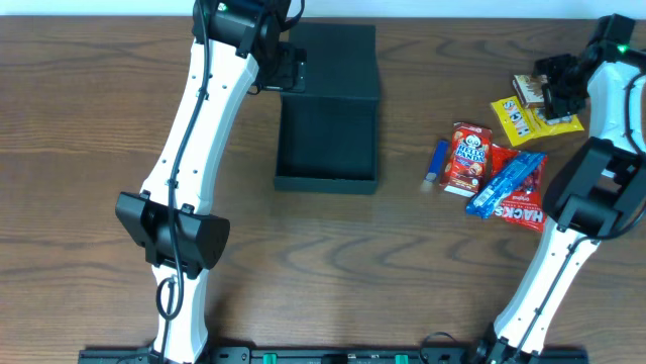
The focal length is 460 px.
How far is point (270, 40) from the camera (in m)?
0.513
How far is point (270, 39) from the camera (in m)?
0.512
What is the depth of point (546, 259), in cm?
64.5
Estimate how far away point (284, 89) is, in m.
0.672
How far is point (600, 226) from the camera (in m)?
0.616
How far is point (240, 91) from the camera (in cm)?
50.8
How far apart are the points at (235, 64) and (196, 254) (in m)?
0.206
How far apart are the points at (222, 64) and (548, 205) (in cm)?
48.0
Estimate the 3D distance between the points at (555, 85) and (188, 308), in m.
0.754
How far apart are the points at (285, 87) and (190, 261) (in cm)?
28.3
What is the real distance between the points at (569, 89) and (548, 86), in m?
0.056
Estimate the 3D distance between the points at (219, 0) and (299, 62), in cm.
21.7
